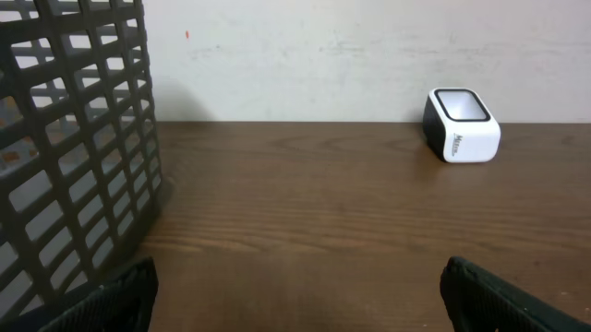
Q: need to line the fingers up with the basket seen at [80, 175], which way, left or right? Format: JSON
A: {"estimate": "left"}
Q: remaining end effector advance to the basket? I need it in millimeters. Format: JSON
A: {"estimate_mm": 112}
